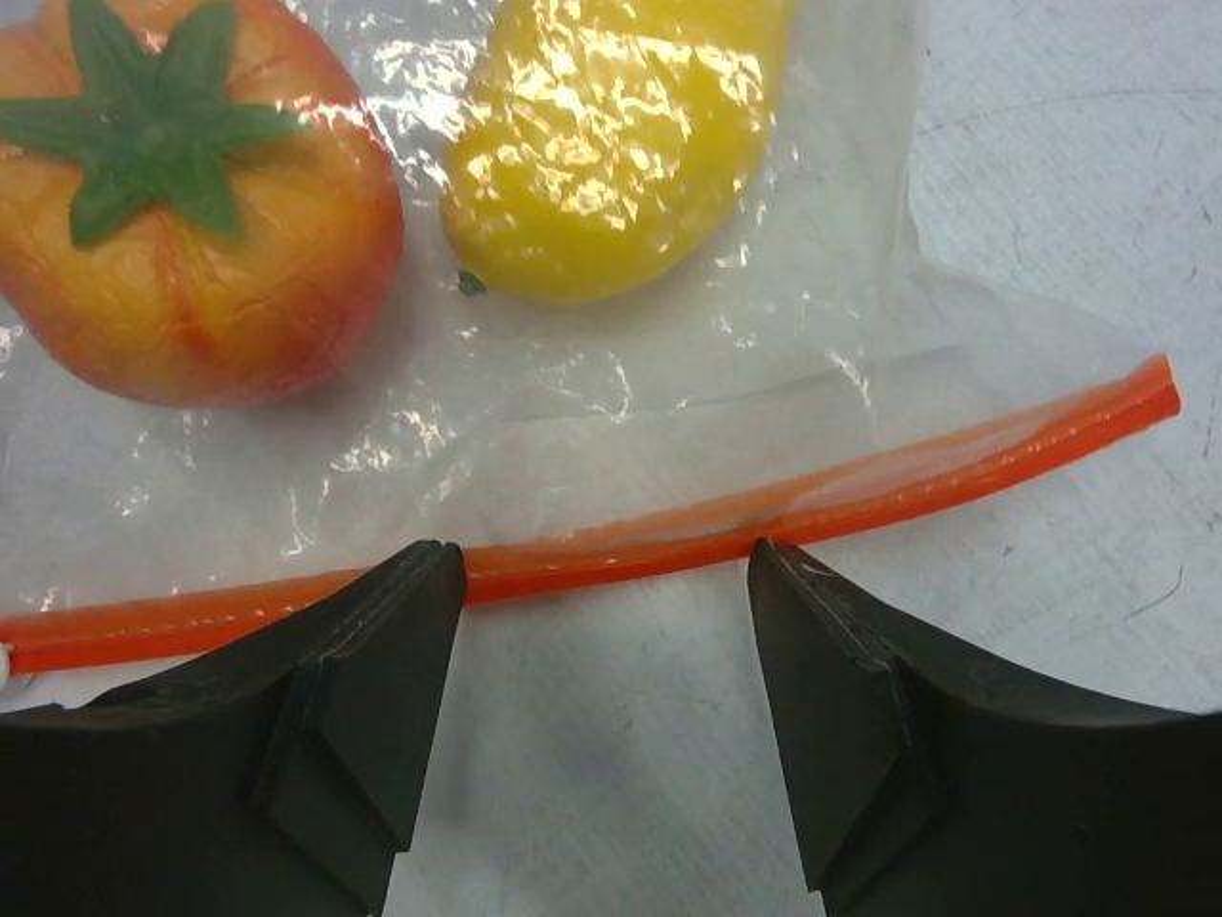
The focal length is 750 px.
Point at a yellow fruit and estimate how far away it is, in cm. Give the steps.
Location: (611, 144)
Edge pixels: (447, 151), (762, 151)
Size in pixels = 762 - 447 = 315 px
True size ~ 6.7 cm
Depth = focal length * true size / size in pixels = 750 * 6.7 / 315 = 16.0 cm
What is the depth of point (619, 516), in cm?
17.5
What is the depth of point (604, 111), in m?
0.148
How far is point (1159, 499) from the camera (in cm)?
18.1
